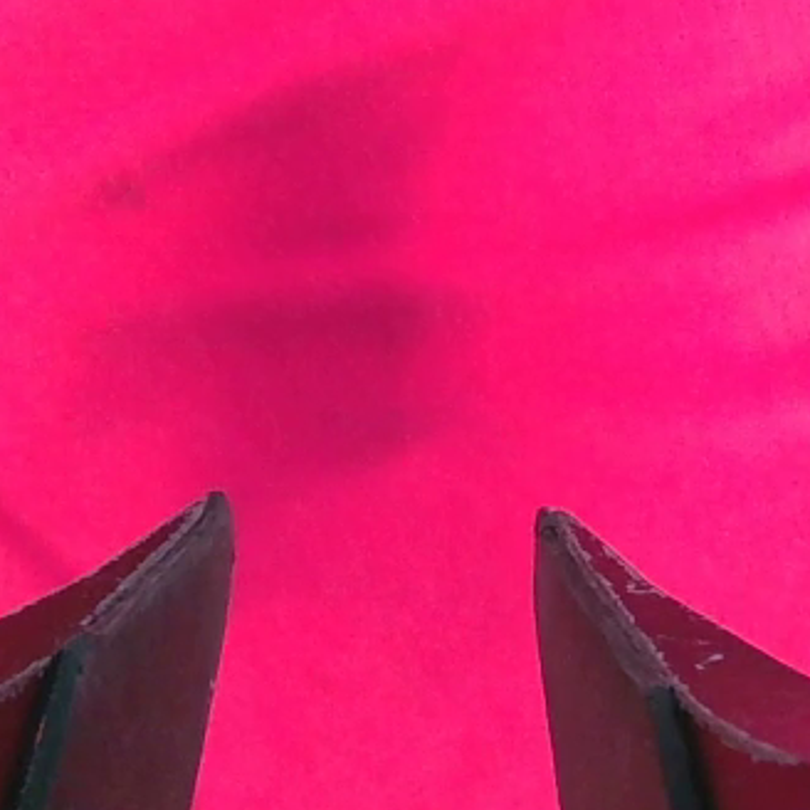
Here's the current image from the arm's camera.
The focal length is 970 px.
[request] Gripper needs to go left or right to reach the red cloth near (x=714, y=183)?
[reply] Confirmed: right.
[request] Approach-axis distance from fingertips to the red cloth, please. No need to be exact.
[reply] I'd say 0.10m.
